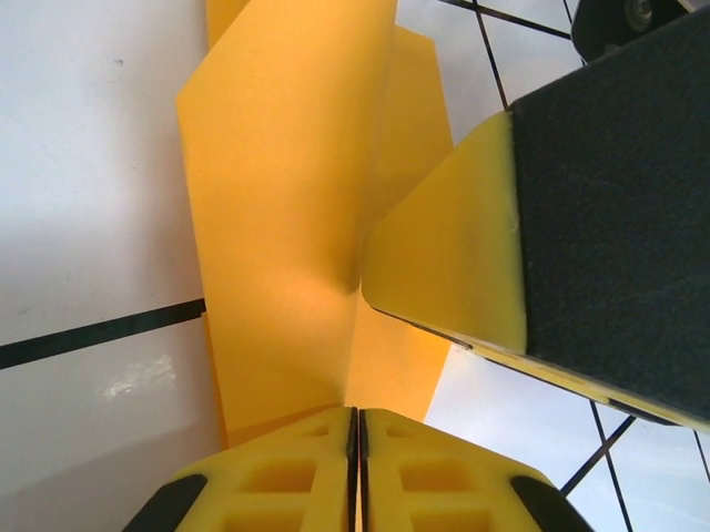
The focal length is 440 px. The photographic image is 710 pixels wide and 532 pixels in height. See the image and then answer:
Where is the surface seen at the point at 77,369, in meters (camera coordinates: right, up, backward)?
(-0.052, -0.019, -0.081)

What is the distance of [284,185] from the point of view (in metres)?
0.12

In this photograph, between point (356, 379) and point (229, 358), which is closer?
point (229, 358)

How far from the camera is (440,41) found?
17.2 cm

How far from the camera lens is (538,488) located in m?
0.06

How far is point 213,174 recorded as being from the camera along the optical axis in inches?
4.08

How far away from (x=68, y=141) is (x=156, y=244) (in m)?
0.03

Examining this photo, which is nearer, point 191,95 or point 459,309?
point 459,309

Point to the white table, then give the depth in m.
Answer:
(139,378), 0.087 m

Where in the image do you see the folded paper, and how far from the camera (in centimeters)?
(279, 222), 11.2 centimeters

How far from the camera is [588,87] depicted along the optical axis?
0.168 feet

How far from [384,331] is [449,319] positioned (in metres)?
0.06

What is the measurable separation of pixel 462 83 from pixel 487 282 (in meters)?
0.14

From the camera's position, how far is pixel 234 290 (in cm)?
10.1

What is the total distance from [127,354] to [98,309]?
1.0 centimetres

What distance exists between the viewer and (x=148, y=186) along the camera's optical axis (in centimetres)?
9.5

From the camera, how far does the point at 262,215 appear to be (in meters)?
0.11

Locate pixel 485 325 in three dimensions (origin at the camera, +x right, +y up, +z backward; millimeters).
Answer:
(18, -8, -61)

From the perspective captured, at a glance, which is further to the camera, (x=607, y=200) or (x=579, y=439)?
(x=579, y=439)
